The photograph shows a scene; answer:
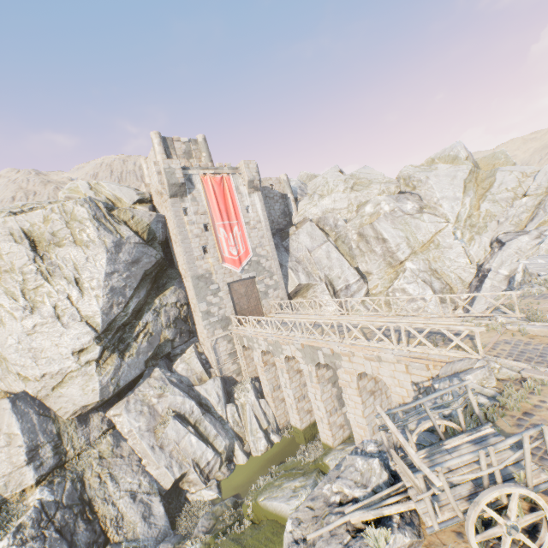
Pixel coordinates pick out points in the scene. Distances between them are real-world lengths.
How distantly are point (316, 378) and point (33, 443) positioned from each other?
16.3 meters

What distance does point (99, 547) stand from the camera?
13.8 m

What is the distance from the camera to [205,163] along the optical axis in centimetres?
2403

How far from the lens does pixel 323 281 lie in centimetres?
2892

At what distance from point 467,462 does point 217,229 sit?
72.5ft

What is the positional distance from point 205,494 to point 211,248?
1724 centimetres

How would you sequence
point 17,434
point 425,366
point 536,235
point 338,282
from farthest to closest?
point 338,282 > point 536,235 > point 17,434 > point 425,366

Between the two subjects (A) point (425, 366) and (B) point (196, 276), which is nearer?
(A) point (425, 366)

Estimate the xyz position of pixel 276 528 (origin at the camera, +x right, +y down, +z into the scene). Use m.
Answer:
(0.10, 11.82, 12.71)

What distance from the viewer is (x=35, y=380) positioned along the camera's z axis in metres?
16.9

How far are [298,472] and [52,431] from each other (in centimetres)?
1464

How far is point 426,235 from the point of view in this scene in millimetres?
27016

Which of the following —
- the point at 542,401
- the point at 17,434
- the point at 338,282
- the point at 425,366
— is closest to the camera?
the point at 542,401

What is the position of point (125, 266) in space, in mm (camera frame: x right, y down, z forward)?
(-10793, -529, 19906)

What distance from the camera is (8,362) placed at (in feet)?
54.6

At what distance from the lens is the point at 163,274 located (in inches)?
916

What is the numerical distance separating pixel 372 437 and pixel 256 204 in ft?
68.6

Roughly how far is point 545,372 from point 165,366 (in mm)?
21536

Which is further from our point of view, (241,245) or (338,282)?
(338,282)

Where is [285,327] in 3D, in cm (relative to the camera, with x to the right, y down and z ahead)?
(84, 388, 1986)

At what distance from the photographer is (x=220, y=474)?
18.3 meters

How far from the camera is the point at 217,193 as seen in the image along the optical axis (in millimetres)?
24188

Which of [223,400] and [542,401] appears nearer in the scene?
[542,401]
